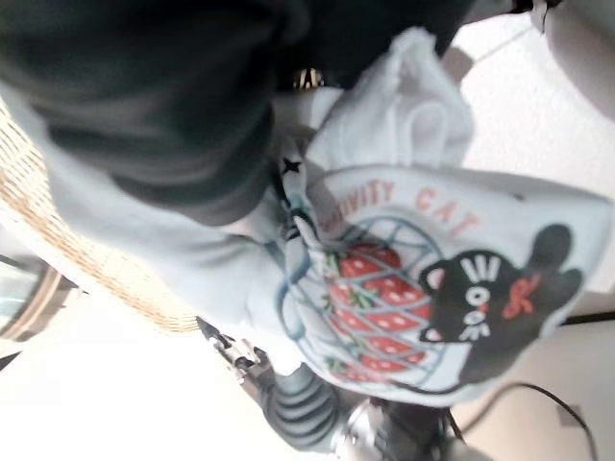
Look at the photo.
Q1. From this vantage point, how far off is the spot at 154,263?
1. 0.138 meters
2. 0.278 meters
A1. 1.

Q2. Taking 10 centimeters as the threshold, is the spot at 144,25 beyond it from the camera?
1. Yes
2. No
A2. 2.

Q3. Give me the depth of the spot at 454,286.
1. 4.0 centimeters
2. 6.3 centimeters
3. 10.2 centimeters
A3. 3.

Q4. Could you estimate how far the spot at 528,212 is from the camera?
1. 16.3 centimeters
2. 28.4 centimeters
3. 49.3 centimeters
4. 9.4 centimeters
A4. 4.

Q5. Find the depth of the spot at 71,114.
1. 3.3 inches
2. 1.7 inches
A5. 1.

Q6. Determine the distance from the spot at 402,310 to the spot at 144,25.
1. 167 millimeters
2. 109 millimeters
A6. 2.

